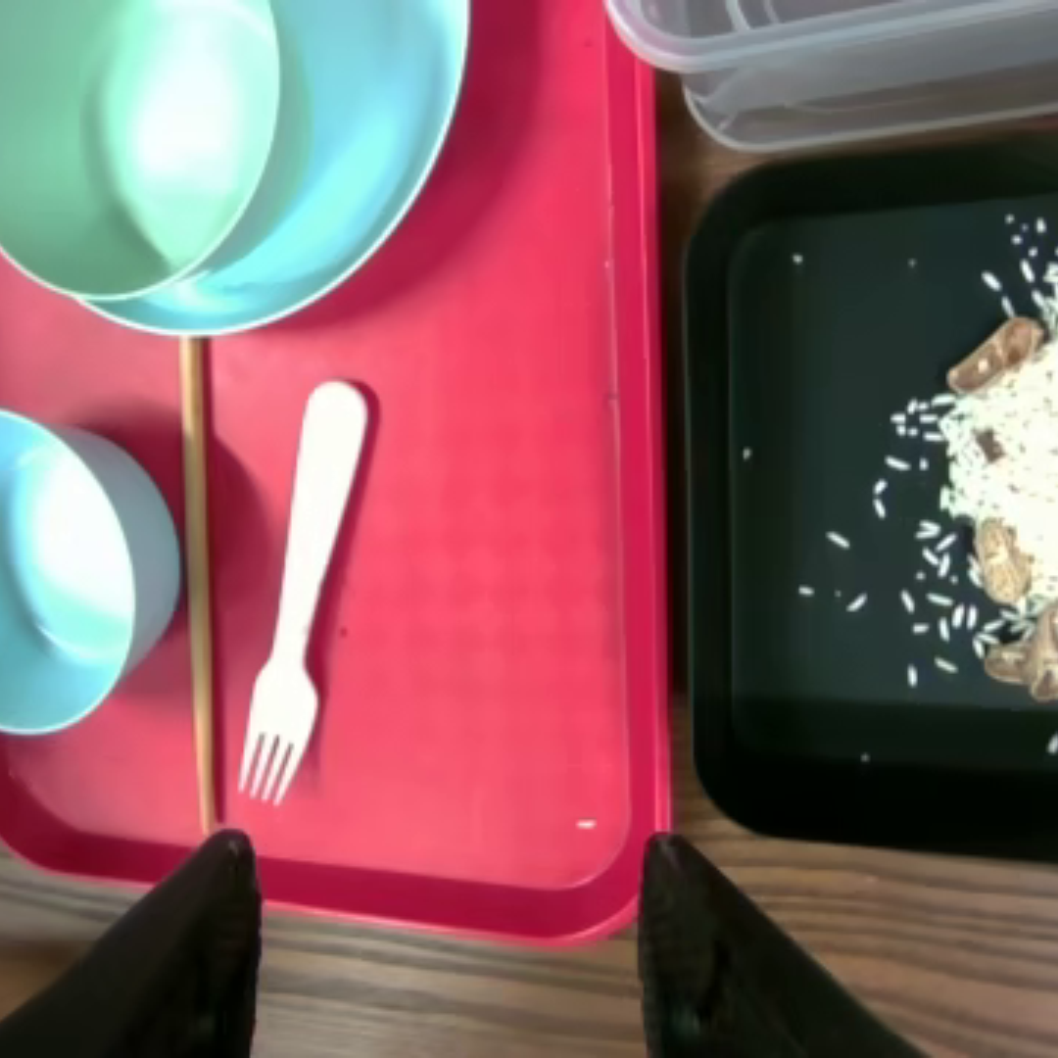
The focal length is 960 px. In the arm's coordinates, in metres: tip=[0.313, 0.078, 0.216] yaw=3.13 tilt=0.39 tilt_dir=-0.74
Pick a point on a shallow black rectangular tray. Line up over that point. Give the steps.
Shallow black rectangular tray: at (844, 245)
Where the gripper would land: (653, 529)
Gap right in the picture ≈ 0.051 m
Gap up in the picture ≈ 0.084 m
Picture right, in the arm's axes = (cos(yaw), sin(yaw)) = (cos(3.13), sin(3.13)) = (-1.000, 0.012)
Picture up, in the arm's axes = (-sin(yaw), cos(yaw)) = (-0.012, -1.000)
Move = gap right · picture right + gap up · picture up = 0.051 · (-1.000, 0.012) + 0.084 · (-0.012, -1.000) = (-0.052, -0.083) m
Target = tip + move = (0.313, 0.078) + (-0.052, -0.083) = (0.261, -0.005) m
Distance to move = √((-0.052)² + (-0.083)²) = 0.098 m
Already lined up (within 0.02 m)? 0.098 ≥ 0.02, so no
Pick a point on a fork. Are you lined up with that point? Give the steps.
Fork: at (283, 718)
Where the gripper would land: (653, 529)
Gap right in the picture ≈ -0.134 m
Gap up in the picture ≈ -0.082 m
Picture right, in the arm's axes = (cos(yaw), sin(yaw)) = (cos(3.13), sin(3.13)) = (-1.000, 0.012)
Picture up, in the arm's axes = (-sin(yaw), cos(yaw)) = (-0.012, -1.000)
Move = gap right · picture right + gap up · picture up = -0.134 · (-1.000, 0.012) + (-0.082) · (-0.012, -1.000) = (0.135, 0.080) m
Target = tip + move = (0.313, 0.078) + (0.135, 0.080) = (0.448, 0.158) m
Distance to move = √(0.135² + 0.080²) = 0.157 m
Lined up (within 0.02 m)? 0.157 ≥ 0.02, so no
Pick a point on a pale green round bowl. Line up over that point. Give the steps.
Pale green round bowl: at (113, 92)
Where the gripper would land: (653, 529)
Gap right in the picture ≈ -0.191 m
Gap up in the picture ≈ 0.143 m
Picture right, in the arm's axes = (cos(yaw), sin(yaw)) = (cos(3.13), sin(3.13)) = (-1.000, 0.012)
Picture up, in the arm's axes = (-sin(yaw), cos(yaw)) = (-0.012, -1.000)
Move = gap right · picture right + gap up · picture up = -0.191 · (-1.000, 0.012) + 0.143 · (-0.012, -1.000) = (0.189, -0.145) m
Target = tip + move = (0.313, 0.078) + (0.189, -0.145) = (0.502, -0.067) m
Distance to move = √(0.189² + (-0.145)²) = 0.238 m
Already lined up (within 0.02 m)? 0.238 ≥ 0.02, so no
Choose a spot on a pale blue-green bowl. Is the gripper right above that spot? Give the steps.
Pale blue-green bowl: at (374, 54)
Where the gripper would land: (653, 529)
Gap right in the picture ≈ -0.091 m
Gap up in the picture ≈ 0.145 m
Picture right, in the arm's axes = (cos(yaw), sin(yaw)) = (cos(3.13), sin(3.13)) = (-1.000, 0.012)
Picture up, in the arm's axes = (-sin(yaw), cos(yaw)) = (-0.012, -1.000)
Move = gap right · picture right + gap up · picture up = -0.091 · (-1.000, 0.012) + 0.145 · (-0.012, -1.000) = (0.089, -0.146) m
Target = tip + move = (0.313, 0.078) + (0.089, -0.146) = (0.402, -0.068) m
Distance to move = √(0.089² + (-0.146)²) = 0.171 m
Lined up (within 0.02 m)? 0.171 ≥ 0.02, so no
